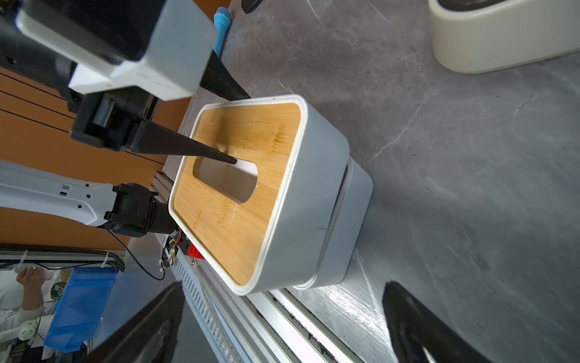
The gripper should point straight at the bamboo-lidded tissue box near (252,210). How far must it move in each in-plane direction in centimeters? -> In its own frame, the gripper should go toward the bamboo-lidded tissue box by 2.2 cm left and 0.7 cm up.
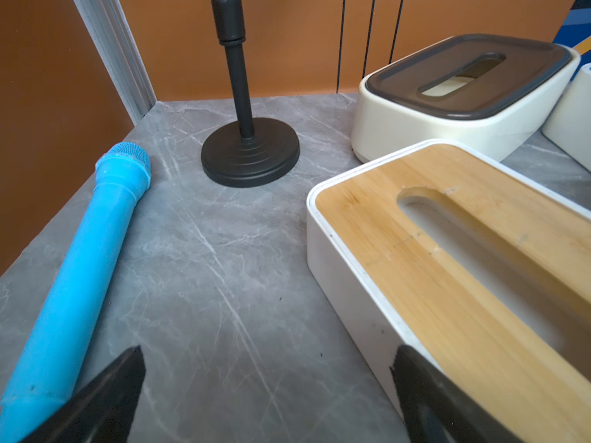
The gripper should point straight at the dark brown lid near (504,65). How far must it move in each in-plane direction in centimeters? -> In its own frame, the gripper should go toward the dark brown lid by 22.8 cm right and 9.4 cm up.
